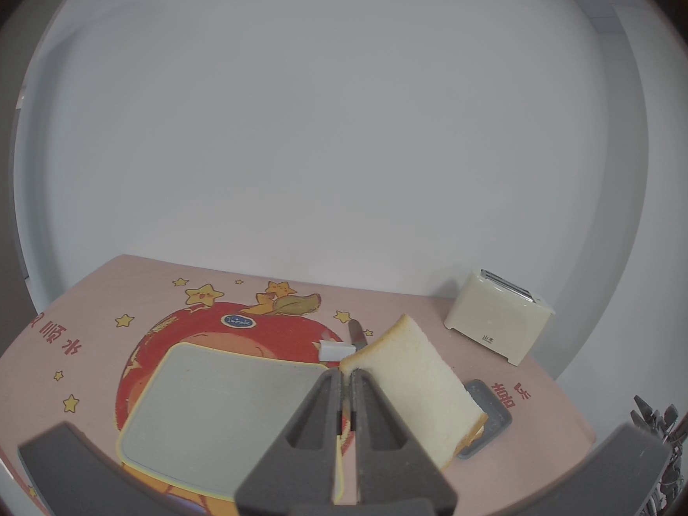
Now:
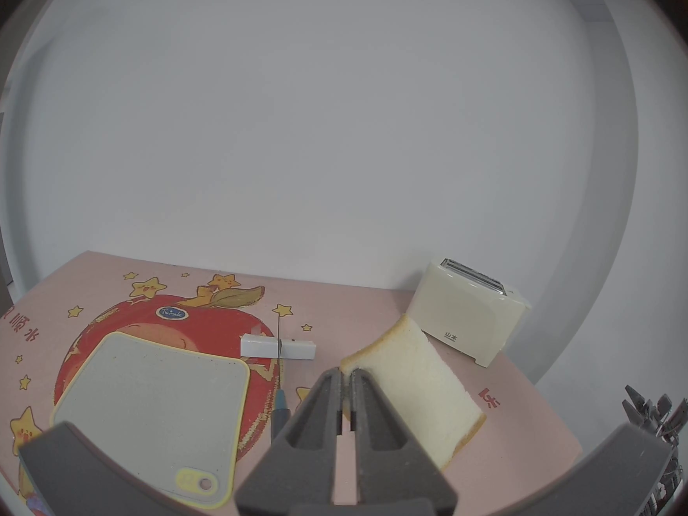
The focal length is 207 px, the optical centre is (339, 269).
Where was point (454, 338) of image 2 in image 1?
[491, 340]
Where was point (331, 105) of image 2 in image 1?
[387, 126]
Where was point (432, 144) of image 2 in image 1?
[470, 165]
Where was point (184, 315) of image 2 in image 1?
[251, 323]
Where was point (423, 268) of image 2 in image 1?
[457, 276]
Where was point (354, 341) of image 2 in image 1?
hidden
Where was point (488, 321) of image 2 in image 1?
[520, 325]
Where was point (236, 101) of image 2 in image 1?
[297, 115]
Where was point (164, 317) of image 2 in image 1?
[231, 325]
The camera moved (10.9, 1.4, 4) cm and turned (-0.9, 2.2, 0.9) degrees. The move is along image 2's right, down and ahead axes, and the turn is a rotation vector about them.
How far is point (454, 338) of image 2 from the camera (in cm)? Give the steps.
Same point in image 1: (491, 340)
Lens distortion: too large to triangulate
Estimated depth ≈ 40.1 cm
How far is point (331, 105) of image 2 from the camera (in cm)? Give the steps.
Same point in image 1: (387, 126)
Lens distortion: too large to triangulate
Estimated depth ≈ 37.9 cm
